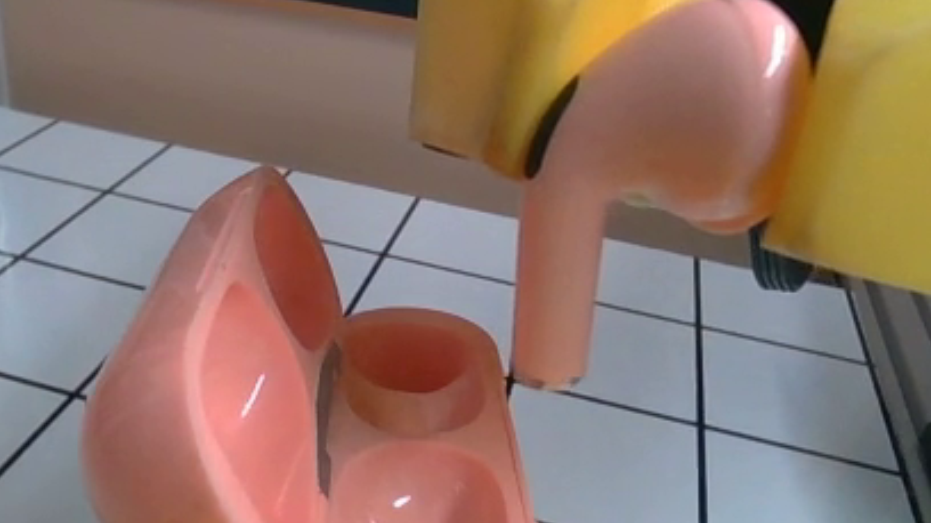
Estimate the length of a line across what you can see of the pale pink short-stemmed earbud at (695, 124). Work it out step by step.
Actual span: about 2.7 cm
Opposite edges: (515, 283), (797, 36)
Span in the image = sqrt((797 - 515)^2 + (283 - 36)^2) = 375 px
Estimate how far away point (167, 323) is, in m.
0.07
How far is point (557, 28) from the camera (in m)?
0.06
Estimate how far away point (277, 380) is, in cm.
8.1
